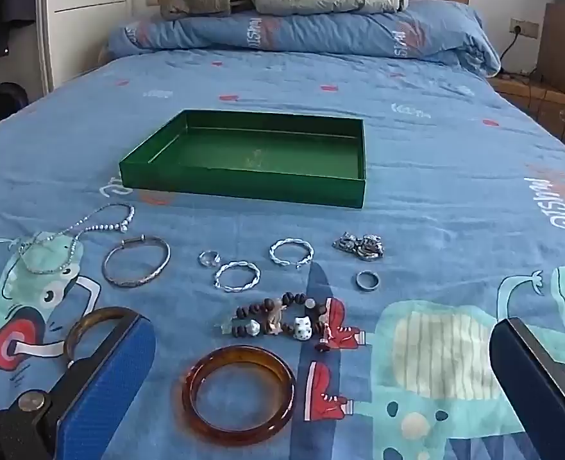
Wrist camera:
Operator: distance the point at (86, 293) and the point at (101, 255)
(1) 100 mm (2) 53 mm (3) 29 mm
Robot: (2)
Operator: distance the point at (260, 36) and the point at (432, 29)
(1) 647 mm (2) 1408 mm
Robot: (1)
Operator: distance the point at (455, 340) and the point at (29, 19)
(1) 1759 mm (2) 3463 mm
Robot: (1)
Operator: How far away does the point at (260, 36) sit from the point where this was shot?
(1) 1974 mm (2) 1336 mm (3) 904 mm
Robot: (2)
Operator: Which one's further back, the point at (432, 29) or the point at (101, 255)?
(1) the point at (101, 255) (2) the point at (432, 29)
Robot: (2)
Operator: Please report the distance between the lens and the point at (29, 19).
(1) 638 mm (2) 1201 mm
Robot: (2)
Operator: Check if the point at (21, 206) is closer to camera than the point at (455, 340).
(1) No (2) Yes
Robot: (1)
Operator: Distance of the point at (86, 293) from the lens?
(1) 330 mm (2) 176 mm
Robot: (1)
